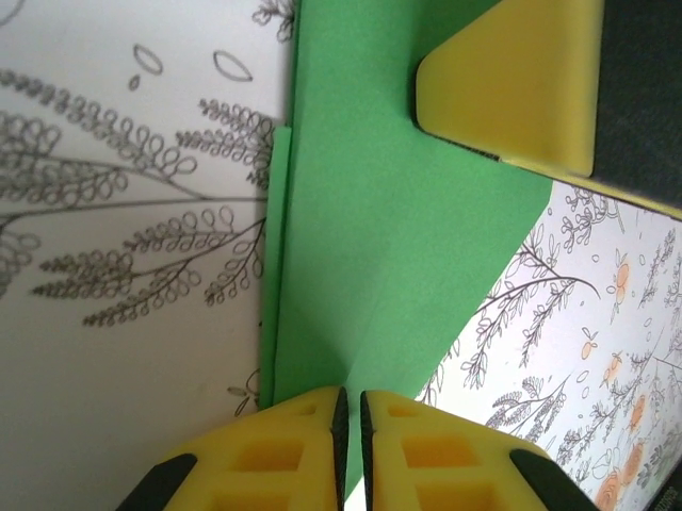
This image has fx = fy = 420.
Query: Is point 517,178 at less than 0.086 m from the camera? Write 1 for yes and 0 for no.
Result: 0
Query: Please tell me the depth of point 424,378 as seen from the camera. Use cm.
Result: 11.3 cm
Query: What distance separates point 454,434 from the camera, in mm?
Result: 69 mm
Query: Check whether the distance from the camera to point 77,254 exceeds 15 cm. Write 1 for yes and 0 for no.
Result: 0
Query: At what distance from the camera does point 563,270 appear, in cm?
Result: 15.5 cm
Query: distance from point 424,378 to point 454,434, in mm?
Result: 44 mm
